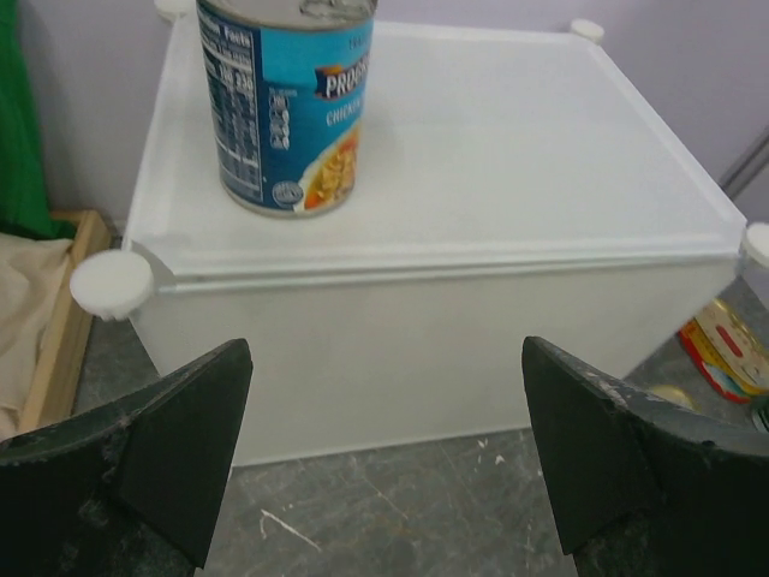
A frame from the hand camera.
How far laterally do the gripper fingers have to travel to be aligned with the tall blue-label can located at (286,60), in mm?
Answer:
Left by 44 millimetres.
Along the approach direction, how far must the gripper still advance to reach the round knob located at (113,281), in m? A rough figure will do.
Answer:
0.07 metres.
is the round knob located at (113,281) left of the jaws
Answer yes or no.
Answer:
Yes.
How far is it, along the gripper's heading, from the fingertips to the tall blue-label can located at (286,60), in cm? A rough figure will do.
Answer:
13 centimetres.
